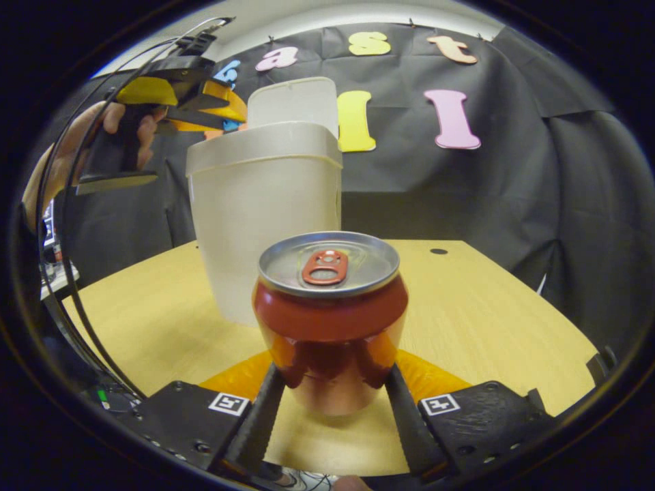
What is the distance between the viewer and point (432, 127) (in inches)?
23.15

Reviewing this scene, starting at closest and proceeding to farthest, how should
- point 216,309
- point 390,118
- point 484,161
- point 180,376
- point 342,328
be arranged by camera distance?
1. point 342,328
2. point 180,376
3. point 216,309
4. point 484,161
5. point 390,118

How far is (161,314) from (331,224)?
0.359 metres

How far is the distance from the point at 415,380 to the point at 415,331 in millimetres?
195

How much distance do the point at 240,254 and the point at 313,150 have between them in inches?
6.43

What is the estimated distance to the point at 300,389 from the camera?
92mm

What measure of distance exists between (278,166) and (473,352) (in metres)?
0.340

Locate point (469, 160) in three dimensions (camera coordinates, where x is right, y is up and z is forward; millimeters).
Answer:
(478, 338, 574)

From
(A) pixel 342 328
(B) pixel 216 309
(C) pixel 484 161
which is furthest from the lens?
(C) pixel 484 161

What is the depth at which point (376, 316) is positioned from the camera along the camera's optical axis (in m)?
0.071

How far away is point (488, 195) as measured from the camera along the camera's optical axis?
580 millimetres

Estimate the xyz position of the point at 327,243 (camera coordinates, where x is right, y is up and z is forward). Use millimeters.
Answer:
(0, 1, 103)

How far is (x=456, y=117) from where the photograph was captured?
534mm

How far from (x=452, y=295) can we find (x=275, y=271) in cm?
36.4

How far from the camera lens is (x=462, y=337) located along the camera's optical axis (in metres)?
0.224

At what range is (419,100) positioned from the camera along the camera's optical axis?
1.880 feet

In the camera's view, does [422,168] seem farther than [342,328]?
Yes

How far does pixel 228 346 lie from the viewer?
23.9 centimetres

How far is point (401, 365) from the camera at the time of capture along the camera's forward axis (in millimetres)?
105

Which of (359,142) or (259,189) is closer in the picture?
(259,189)

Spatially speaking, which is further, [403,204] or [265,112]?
[403,204]

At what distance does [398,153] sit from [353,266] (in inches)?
28.63

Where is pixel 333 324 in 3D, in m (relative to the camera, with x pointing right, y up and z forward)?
(0.002, -0.030, 0.067)
